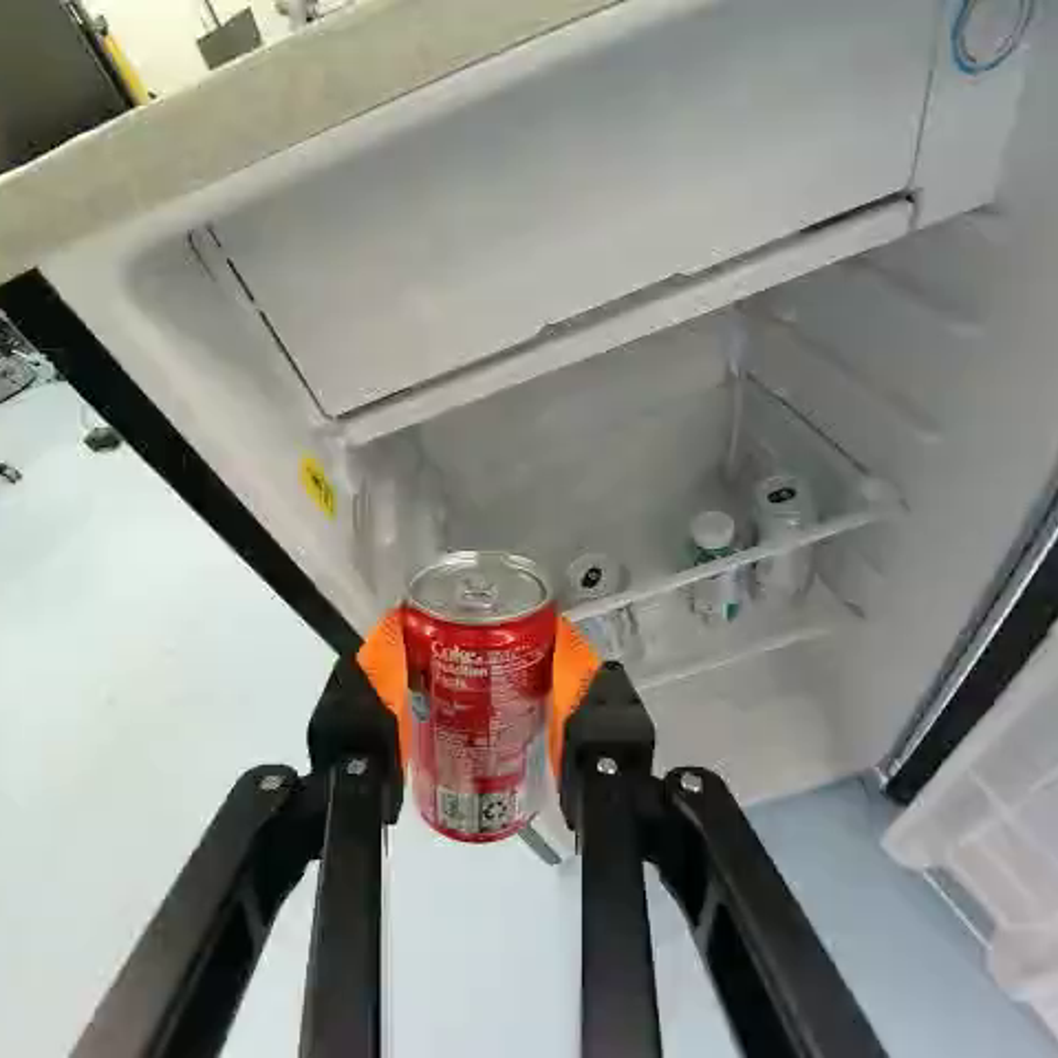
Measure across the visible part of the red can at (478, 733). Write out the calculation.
Real span ≈ 11.0 cm
Endpoints: (478, 552), (478, 840)
Span in pixels = 840 - 552 = 288 px
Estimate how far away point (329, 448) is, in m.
0.312
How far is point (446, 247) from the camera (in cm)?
24.5
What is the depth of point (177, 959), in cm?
8.6
